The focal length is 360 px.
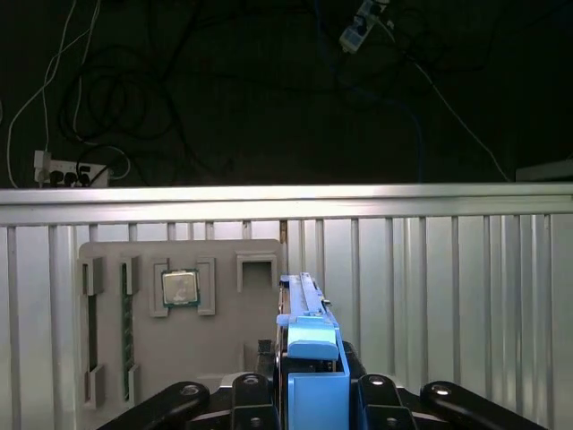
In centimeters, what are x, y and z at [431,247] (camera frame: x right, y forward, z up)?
(16.7, 40.8, -3.2)

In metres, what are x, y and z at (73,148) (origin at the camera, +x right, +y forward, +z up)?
(-0.700, 1.155, 0.235)

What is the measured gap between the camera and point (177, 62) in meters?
1.188

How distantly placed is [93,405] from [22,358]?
3.73 inches

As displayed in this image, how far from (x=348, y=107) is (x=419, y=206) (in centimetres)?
93.8

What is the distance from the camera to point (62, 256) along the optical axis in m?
0.363

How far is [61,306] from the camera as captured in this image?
36.3 cm

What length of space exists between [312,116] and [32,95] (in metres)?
0.930

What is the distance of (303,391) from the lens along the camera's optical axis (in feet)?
0.396

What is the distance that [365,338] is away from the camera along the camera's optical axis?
0.399m

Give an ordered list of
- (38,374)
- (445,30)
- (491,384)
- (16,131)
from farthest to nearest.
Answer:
(445,30) → (16,131) → (491,384) → (38,374)

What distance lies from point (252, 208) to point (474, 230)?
0.261 metres

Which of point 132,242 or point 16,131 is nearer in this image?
point 132,242

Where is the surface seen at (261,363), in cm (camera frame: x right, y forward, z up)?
(-0.9, 13.1, -5.3)

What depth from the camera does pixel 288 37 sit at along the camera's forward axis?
48.26 inches

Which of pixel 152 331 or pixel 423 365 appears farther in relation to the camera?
pixel 423 365

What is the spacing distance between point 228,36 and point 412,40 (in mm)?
659

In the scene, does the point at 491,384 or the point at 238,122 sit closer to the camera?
the point at 491,384

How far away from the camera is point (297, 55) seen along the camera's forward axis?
1.232 metres

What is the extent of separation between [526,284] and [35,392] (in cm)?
56.1

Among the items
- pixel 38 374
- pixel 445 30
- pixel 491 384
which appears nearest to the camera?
pixel 38 374

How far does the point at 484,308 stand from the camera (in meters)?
0.415

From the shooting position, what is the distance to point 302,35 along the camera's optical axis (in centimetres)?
123.1
